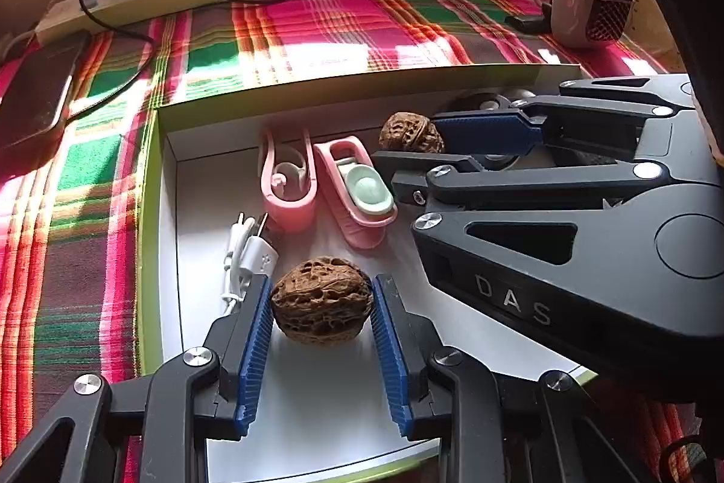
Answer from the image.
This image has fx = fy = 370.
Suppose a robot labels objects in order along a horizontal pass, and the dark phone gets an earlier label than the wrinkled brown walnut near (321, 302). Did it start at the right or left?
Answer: left
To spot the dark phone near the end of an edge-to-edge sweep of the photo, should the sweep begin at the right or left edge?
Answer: right
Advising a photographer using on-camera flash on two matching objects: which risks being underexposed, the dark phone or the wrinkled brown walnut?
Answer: the dark phone
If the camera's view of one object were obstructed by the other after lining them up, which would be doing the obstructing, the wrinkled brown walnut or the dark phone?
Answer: the wrinkled brown walnut
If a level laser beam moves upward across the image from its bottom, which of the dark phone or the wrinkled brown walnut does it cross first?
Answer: the wrinkled brown walnut
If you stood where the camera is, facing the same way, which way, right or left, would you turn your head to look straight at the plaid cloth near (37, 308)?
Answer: left
